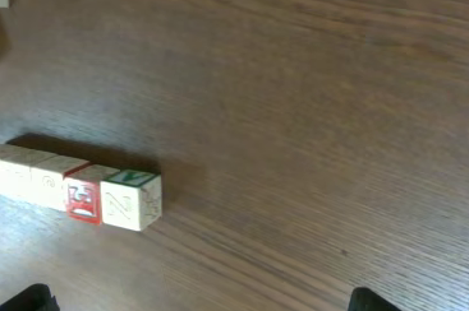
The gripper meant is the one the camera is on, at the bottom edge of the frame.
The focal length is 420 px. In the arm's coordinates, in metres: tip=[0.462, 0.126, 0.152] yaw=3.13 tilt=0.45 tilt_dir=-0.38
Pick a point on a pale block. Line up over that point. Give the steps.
Pale block: pixel (129, 188)
Spot straight below the gripper: (315, 150)
Gap right in the picture ≈ -0.107 m
Gap up in the picture ≈ -0.030 m
Picture right, in the arm's axes = (cos(yaw), sin(yaw)) = (cos(3.13), sin(3.13)) = (-1.000, 0.012)
Picture up, in the arm's axes = (-sin(yaw), cos(yaw)) = (-0.012, -1.000)
Move = gap right * picture right + gap up * picture up = -0.107 * (-1.000, 0.012) + (-0.030) * (-0.012, -1.000) = (0.107, 0.029) m
Target = tip + move = (0.462, 0.126) + (0.107, 0.029) = (0.569, 0.155) m
Distance to move = sqrt(0.107^2 + 0.029^2) = 0.111 m
Lined up already (within 0.02 m)? 0.111 >= 0.02, so no
